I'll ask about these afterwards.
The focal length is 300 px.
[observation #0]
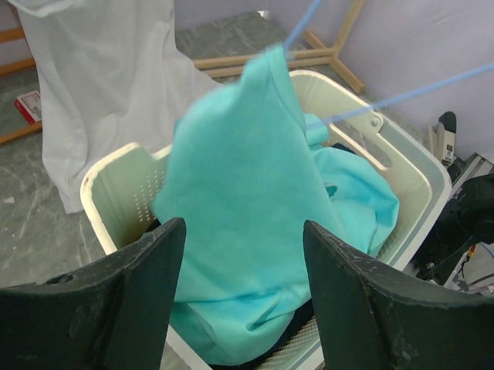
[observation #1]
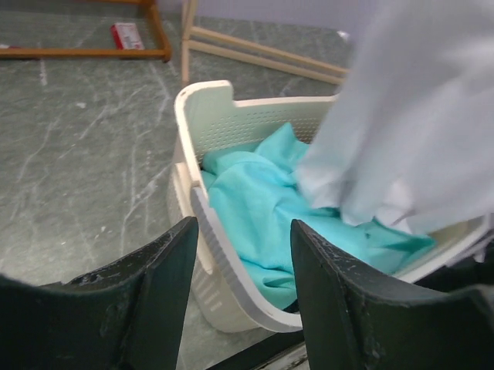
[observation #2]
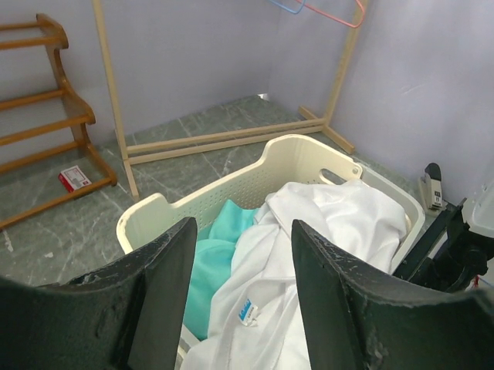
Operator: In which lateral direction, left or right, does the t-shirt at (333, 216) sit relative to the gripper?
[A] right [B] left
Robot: [A]
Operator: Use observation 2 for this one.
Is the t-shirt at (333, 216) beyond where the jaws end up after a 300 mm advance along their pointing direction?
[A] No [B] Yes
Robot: [A]
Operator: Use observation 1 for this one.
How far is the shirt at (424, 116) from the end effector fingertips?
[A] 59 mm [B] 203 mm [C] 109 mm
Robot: [B]
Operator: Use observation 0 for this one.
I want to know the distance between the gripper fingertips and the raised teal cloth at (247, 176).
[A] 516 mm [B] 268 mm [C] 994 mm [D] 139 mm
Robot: [D]
